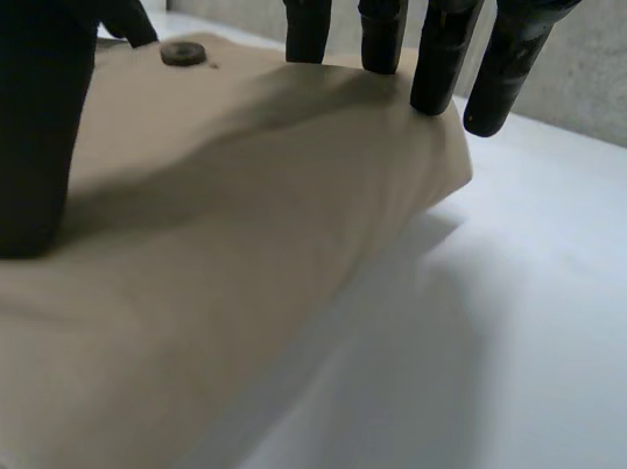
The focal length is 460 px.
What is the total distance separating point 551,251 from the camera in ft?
1.108

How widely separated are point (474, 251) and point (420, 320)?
0.274ft

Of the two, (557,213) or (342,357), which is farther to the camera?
(557,213)

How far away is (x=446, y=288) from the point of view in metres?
0.296

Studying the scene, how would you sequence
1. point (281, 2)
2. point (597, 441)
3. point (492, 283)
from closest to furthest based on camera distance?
point (597, 441) → point (492, 283) → point (281, 2)

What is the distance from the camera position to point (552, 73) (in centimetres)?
52.0

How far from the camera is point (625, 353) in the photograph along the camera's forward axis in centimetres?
27.3

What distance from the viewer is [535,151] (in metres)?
0.462

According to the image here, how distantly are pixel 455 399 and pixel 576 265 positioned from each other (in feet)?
0.526

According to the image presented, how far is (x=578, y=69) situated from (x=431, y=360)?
1.366 feet

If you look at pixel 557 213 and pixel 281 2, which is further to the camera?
pixel 281 2

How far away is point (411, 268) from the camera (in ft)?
1.003

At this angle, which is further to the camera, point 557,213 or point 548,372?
point 557,213

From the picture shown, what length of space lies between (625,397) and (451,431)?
0.103 m

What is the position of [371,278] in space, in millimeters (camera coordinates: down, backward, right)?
(28, -295, 36)

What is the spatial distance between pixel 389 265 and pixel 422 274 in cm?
2.1

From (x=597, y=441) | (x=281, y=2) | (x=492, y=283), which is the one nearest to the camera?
(x=597, y=441)

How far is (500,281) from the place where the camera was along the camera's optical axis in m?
0.307

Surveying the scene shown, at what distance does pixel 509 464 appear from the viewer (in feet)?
0.693

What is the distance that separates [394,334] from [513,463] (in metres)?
0.083

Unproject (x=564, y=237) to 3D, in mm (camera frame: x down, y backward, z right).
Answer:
(3, -354, 190)

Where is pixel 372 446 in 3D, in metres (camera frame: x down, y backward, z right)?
(0.097, -0.209, 0.027)

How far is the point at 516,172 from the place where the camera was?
424 mm
